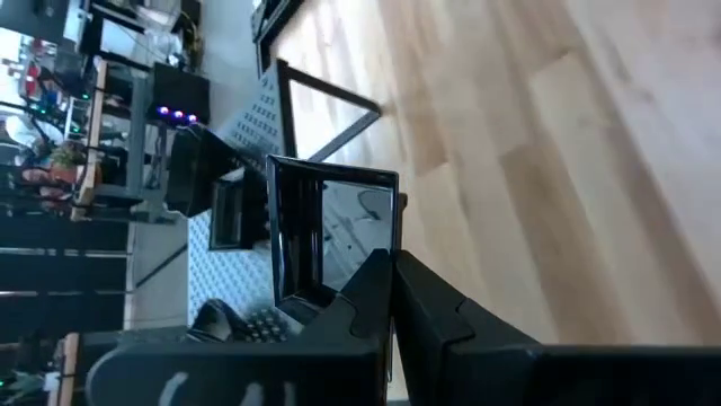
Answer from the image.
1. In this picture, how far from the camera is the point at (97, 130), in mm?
2921 mm
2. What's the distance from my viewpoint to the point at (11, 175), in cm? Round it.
285 cm
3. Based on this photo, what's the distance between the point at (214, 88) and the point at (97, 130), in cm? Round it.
98 cm
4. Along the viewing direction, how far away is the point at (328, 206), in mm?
129 mm
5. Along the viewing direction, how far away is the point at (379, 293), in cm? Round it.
8 cm
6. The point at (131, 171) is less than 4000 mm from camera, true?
yes
